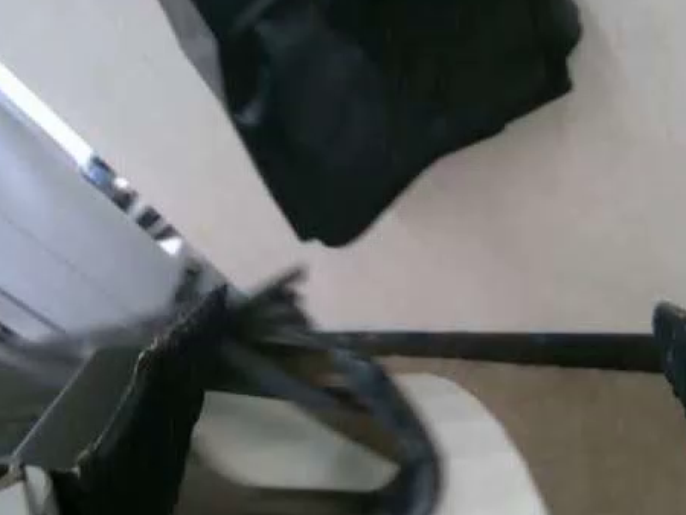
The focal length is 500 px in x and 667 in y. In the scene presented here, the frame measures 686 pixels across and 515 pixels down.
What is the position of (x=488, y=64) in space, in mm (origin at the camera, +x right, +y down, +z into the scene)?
(96, -94, 324)

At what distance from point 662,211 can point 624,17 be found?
0.147 m

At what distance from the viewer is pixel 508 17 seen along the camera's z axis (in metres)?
0.303

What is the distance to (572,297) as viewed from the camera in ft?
1.718

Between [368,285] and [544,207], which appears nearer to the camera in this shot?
[544,207]

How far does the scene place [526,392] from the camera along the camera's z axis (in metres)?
0.640

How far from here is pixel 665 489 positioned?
48.0 cm

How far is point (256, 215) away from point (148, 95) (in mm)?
181

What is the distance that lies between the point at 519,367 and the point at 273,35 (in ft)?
1.632

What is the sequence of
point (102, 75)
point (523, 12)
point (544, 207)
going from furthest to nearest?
point (102, 75) → point (544, 207) → point (523, 12)

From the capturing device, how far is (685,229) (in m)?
0.391

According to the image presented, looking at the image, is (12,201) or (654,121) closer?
(654,121)

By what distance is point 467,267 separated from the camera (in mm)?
577

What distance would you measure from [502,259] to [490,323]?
0.126 m

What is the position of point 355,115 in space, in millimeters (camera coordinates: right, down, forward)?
(10, -72, 341)

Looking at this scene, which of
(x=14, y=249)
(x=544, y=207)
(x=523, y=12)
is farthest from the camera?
(x=14, y=249)

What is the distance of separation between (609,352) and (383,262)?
0.288 meters

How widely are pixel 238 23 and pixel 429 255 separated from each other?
1.129 ft

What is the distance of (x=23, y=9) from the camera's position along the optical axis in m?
0.621

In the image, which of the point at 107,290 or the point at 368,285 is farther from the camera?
the point at 107,290

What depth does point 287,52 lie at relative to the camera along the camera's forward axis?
1.060ft

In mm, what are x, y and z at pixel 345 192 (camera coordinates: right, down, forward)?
(3, -35, 362)

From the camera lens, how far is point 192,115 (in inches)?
24.23
